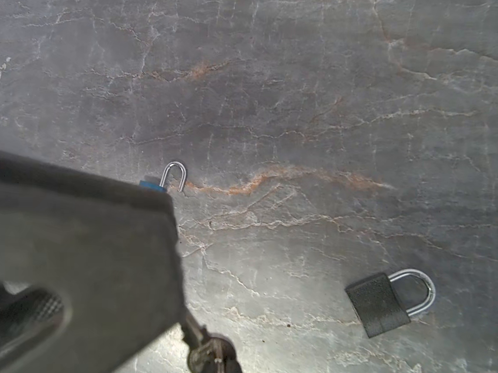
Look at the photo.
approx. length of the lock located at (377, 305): 5.2cm
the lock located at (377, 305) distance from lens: 19.2cm
